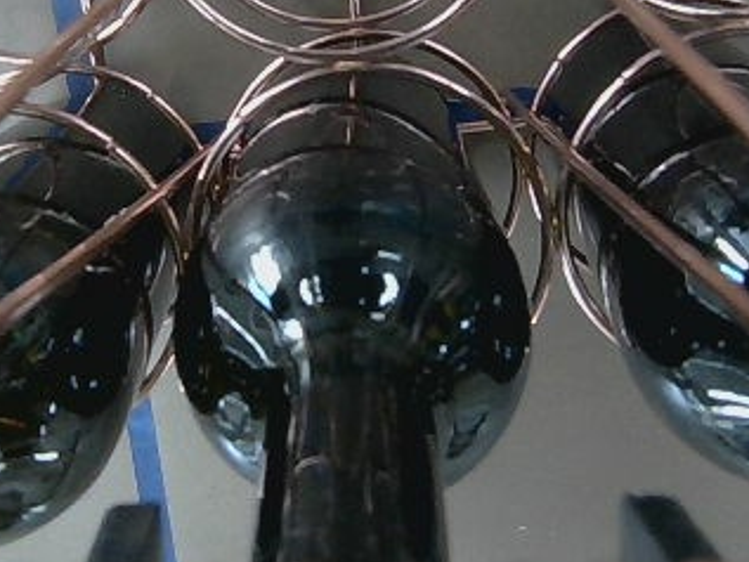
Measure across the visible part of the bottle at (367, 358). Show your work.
Physical size ~ 6.5 cm
Endpoints: (190, 400), (528, 321)
Apparent size = sqrt((528 - 190)**2 + (400 - 321)**2) = 347 px
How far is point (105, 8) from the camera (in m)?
0.358
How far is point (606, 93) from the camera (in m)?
0.273
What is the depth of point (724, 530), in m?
0.398
